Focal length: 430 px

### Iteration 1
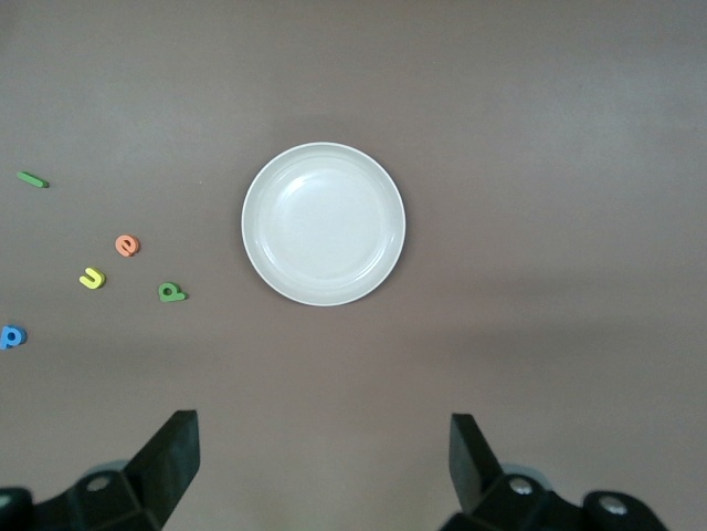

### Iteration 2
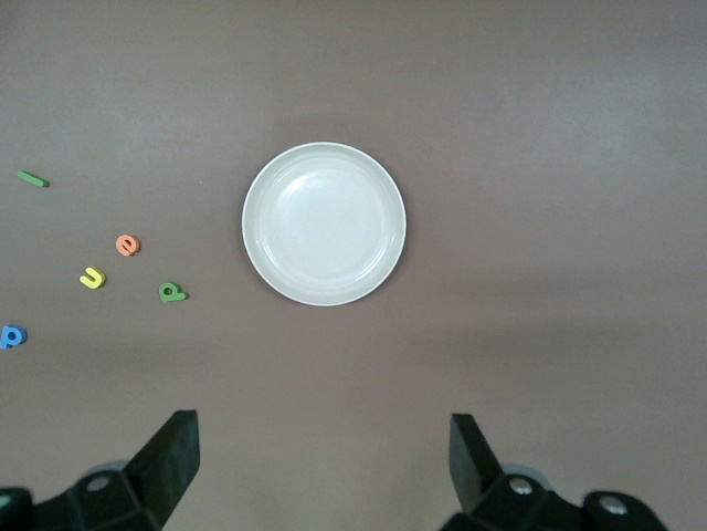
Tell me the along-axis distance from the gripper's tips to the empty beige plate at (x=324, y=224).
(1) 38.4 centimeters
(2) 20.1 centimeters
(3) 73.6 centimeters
1
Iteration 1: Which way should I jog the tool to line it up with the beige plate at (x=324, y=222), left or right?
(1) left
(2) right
1
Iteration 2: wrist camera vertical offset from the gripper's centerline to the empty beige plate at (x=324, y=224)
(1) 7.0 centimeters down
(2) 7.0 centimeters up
2
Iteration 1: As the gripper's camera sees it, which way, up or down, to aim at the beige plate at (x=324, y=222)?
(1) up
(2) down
1
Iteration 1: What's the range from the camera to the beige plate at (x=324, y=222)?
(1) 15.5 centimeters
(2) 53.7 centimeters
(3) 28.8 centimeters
2
